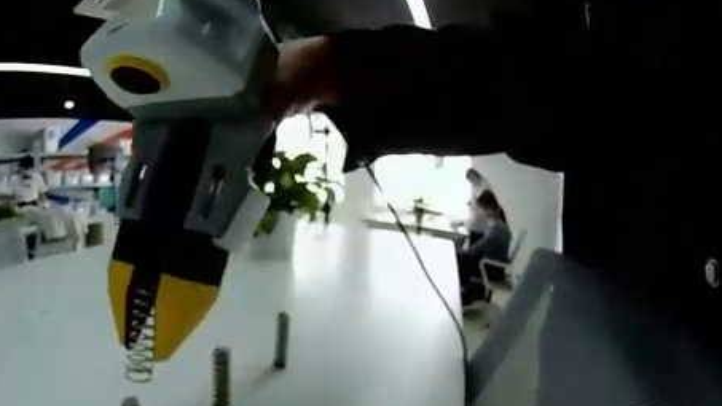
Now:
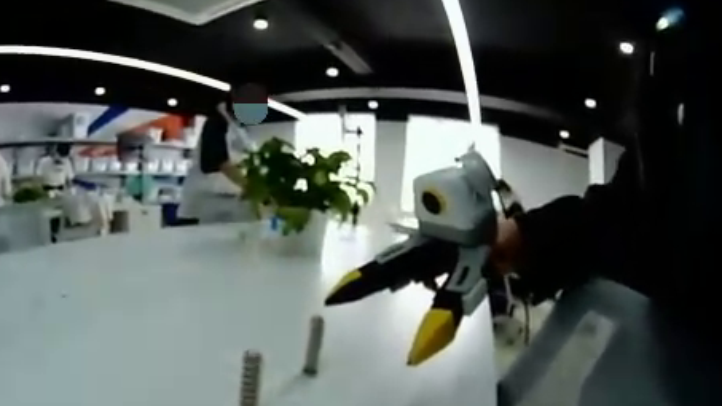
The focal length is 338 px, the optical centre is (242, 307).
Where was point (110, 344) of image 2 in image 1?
[91, 352]
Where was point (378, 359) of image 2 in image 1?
[348, 348]
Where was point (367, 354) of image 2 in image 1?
[336, 345]
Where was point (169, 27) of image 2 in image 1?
hidden
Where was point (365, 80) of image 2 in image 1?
hidden
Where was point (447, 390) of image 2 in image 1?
[415, 374]
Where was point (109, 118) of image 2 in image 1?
[79, 131]
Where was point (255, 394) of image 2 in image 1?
[227, 387]
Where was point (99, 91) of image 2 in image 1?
[68, 105]
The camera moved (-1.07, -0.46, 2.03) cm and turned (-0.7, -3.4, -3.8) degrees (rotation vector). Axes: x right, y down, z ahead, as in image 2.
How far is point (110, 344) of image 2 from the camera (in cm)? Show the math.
In image 1: (91, 352)
Lens distortion: too large to triangulate
Depth ≈ 36.1 cm
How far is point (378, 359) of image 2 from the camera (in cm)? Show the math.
In image 1: (348, 348)
Lens distortion: too large to triangulate
Depth ≈ 35.5 cm
